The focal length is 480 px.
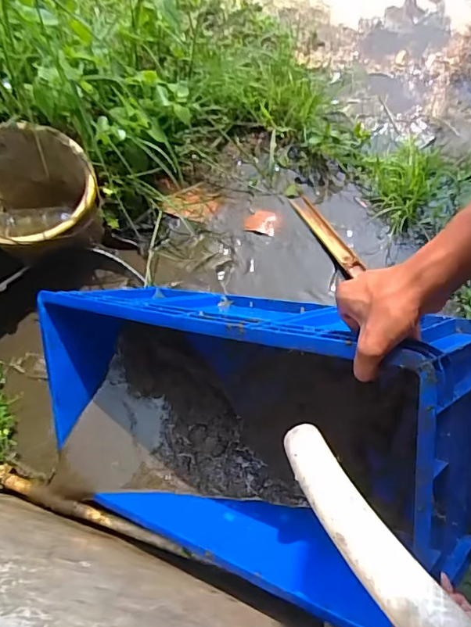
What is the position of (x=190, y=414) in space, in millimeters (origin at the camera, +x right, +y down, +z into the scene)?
(-71, 181, 834)

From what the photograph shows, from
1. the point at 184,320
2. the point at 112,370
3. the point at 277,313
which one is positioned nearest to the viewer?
the point at 184,320

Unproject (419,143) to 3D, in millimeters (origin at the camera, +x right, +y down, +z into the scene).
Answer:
(461, -405, 1206)

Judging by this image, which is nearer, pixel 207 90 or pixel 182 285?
pixel 182 285

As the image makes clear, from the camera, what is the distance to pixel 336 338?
446 millimetres

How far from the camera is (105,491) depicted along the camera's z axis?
0.809 meters

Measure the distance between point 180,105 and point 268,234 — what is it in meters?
0.310

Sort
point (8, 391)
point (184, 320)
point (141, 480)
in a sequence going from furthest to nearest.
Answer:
1. point (8, 391)
2. point (141, 480)
3. point (184, 320)

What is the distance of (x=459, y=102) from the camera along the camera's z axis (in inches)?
48.27

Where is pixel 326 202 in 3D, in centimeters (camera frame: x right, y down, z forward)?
(24.6, -27.0, 128.4)

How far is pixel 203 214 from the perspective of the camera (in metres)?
1.217

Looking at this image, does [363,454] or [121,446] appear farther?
[121,446]

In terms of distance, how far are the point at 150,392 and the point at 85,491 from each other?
0.192 m

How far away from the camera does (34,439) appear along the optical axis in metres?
1.030

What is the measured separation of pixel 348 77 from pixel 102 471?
3.602 ft

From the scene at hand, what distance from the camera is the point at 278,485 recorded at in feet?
2.411

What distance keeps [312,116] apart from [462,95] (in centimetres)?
38.8

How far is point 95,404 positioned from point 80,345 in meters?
0.104

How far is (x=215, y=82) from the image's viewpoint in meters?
1.234

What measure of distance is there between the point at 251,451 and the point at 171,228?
2.055 ft

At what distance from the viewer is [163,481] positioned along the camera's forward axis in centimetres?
79.6

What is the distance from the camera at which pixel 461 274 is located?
13.50 inches

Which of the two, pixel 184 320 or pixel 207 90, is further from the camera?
pixel 207 90
